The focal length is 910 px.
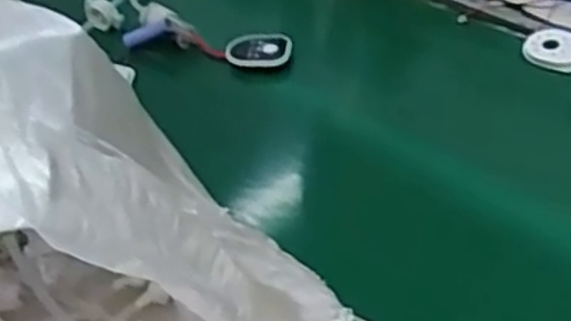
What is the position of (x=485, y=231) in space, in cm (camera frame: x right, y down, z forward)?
(13.5, 4.8, 61.1)

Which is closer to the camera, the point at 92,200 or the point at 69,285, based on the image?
the point at 92,200

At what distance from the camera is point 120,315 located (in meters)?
0.564

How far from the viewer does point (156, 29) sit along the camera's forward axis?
0.887 m

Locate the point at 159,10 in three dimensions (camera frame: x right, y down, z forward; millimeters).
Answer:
(-124, -148, 907)

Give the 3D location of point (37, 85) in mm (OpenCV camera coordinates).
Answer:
(-115, -35, 427)

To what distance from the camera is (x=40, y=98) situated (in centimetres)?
42.0

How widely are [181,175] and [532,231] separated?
0.241m

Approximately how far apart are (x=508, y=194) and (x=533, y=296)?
0.248ft

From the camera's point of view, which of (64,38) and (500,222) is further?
(500,222)

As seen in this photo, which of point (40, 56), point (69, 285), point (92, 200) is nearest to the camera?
point (92, 200)

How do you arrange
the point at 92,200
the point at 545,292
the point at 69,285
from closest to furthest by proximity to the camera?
the point at 92,200, the point at 69,285, the point at 545,292

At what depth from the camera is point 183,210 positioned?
0.417m

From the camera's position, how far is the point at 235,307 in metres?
0.419

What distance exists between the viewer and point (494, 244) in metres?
0.607

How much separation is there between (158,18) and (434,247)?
16.57 inches

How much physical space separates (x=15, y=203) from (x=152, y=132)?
0.789 ft

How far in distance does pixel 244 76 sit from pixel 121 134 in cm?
38.2

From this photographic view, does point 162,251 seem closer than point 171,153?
Yes

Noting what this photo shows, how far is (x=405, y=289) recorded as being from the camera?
57.7 cm

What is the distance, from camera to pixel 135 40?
88.7 cm

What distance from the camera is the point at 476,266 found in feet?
1.958

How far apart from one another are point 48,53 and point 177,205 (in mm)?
104
